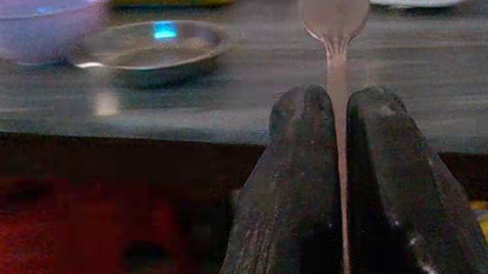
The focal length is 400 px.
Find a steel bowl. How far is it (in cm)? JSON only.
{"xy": [161, 53], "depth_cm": 42.9}
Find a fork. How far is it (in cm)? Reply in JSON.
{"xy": [333, 9], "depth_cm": 12.0}
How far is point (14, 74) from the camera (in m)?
0.400
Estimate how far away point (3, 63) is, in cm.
42.3
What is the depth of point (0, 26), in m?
0.378
